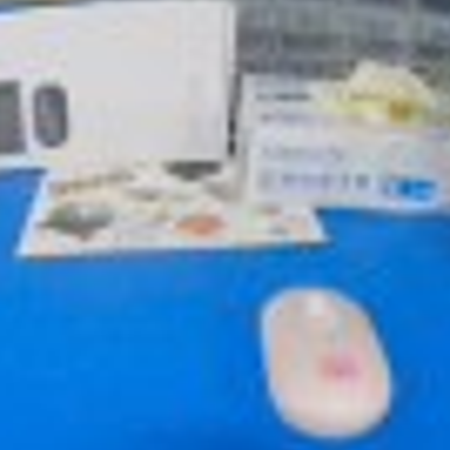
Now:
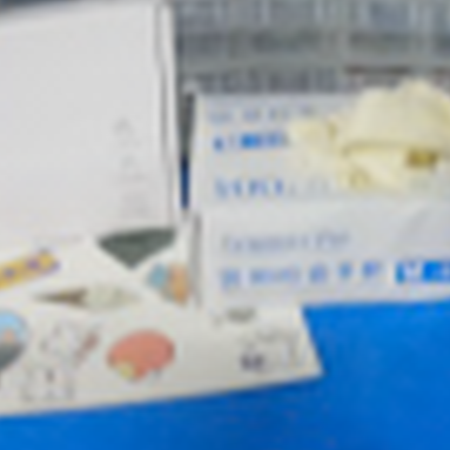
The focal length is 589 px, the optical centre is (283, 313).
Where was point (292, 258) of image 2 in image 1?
[310, 166]
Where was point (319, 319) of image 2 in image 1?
[325, 214]
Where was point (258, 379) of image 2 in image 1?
[284, 239]
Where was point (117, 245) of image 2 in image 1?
[178, 169]
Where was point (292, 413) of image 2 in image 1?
[307, 260]
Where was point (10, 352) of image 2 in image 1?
[102, 220]
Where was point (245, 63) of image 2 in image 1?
[276, 56]
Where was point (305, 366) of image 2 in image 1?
[317, 234]
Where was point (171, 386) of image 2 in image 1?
[222, 241]
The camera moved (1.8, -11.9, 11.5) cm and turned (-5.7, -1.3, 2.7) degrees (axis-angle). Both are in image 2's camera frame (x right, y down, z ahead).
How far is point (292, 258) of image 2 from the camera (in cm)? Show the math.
Match in image 1: (310, 166)
Lens distortion: small
Corrected for the turn = (310, 166) rotated by (5.7, 1.3, -2.7) degrees = (316, 100)
Disparity in y = 100 - 258 = -158 px
Pixels from centre = 100 - 313 = -213 px
Depth = (focal length · move down - pixels from centre · move ahead) / disparity = (589 · (-11.9) - (-213) · 11.5) / (-158) = (-7009.1 - (-2449.5)) / (-158) = -4559.6 / (-158) = 28.9 cm
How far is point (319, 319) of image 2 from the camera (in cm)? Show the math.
Match in image 1: (325, 214)
Lens distortion: small
Corrected for the turn = (325, 214) rotated by (5.7, 1.3, -2.7) degrees = (333, 150)
Disparity in y = 150 - 319 = -169 px
Pixels from centre = 150 - 313 = -163 px
Depth = (focal length · move down - pixels from centre · move ahead) / disparity = (589 · (-11.9) - (-163) · 11.5) / (-169) = (-7009.1 - (-1874.5)) / (-169) = -5134.6 / (-169) = 30.4 cm
